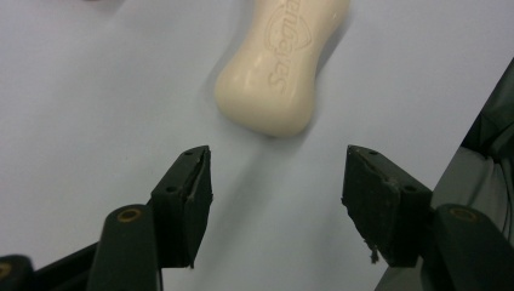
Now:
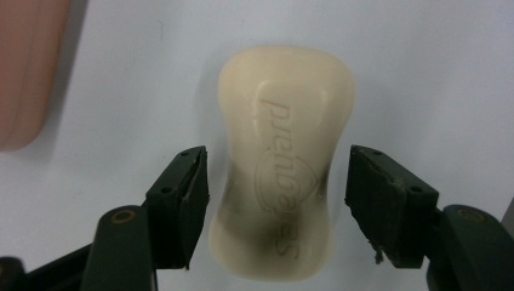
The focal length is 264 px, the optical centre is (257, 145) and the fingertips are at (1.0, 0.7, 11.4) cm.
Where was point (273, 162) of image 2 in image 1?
[283, 16]
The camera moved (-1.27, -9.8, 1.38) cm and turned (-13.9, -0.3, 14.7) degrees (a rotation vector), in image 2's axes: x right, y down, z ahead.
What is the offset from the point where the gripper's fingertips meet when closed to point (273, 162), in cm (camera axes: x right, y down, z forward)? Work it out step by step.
Same point in image 1: (283, 16)
Lens distortion: small
With the camera's turn undone = (283, 16) rotated by (13.9, 0.3, -14.7) degrees = (240, -79)
Parallax in y = -79 - 162 = -241 px
Pixels from centre = -79 - 145 = -224 px
Depth = (focal length × move down - pixels from centre × move ahead) / parallax = (264 × (-9.8) - (-224) × 1.38) / (-241) = (-2587.2 - (-309.12)) / (-241) = -2278.08 / (-241) = 9.5 cm
Right of the camera = (x - centre x) × depth / focal length = (273 - 257) × 9.5 / 264 = 0.6 cm
Down from the camera = (y - centre y) × depth / focal length = (162 - 145) × 9.5 / 264 = 0.6 cm
From the fingertips = (right, down, depth) - fingertips = (0.6, 0.6, 9.5) - (1.0, 0.7, 11.4) = (-0.4, -0.1, -1.9) cm
Would closing now pinch that exact spot? yes
